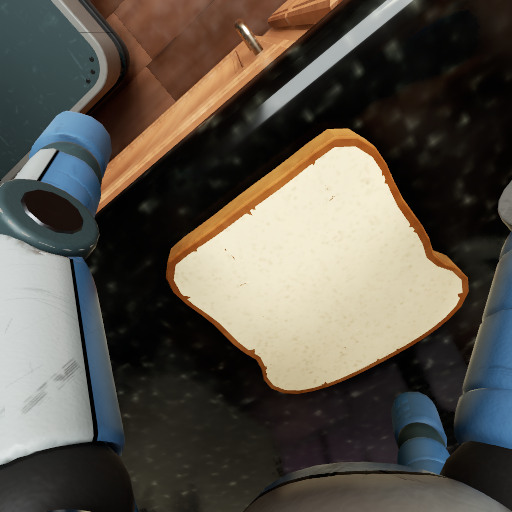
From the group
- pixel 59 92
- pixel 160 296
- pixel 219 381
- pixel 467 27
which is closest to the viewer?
pixel 467 27

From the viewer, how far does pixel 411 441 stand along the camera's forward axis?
148 millimetres

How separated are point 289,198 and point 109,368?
0.303ft

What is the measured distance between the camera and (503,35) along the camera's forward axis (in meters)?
0.12

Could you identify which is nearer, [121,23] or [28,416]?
[28,416]

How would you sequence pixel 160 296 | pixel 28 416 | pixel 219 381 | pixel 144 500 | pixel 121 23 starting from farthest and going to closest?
1. pixel 121 23
2. pixel 144 500
3. pixel 219 381
4. pixel 160 296
5. pixel 28 416

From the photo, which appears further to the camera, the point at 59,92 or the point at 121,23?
the point at 121,23

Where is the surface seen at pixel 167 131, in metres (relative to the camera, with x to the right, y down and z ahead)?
(-0.133, -0.187, 0.545)

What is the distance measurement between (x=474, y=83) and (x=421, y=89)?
0.76 inches

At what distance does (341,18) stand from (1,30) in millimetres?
796

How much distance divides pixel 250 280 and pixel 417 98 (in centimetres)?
9.4

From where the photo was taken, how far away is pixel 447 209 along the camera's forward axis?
158 millimetres

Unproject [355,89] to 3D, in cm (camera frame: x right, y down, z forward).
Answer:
(3.6, -6.0, 13.0)

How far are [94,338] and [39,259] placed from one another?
18 millimetres

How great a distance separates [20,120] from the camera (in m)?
0.74

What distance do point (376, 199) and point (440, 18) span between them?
62mm

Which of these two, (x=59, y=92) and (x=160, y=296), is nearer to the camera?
(x=160, y=296)

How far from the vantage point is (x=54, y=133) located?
0.10 m

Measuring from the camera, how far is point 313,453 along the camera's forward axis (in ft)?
0.83

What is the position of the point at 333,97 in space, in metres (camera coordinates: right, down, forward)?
(0.028, -0.057, 0.131)

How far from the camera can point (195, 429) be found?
22.9 centimetres

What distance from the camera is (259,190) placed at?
0.14 m

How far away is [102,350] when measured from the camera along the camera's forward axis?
6.3 centimetres
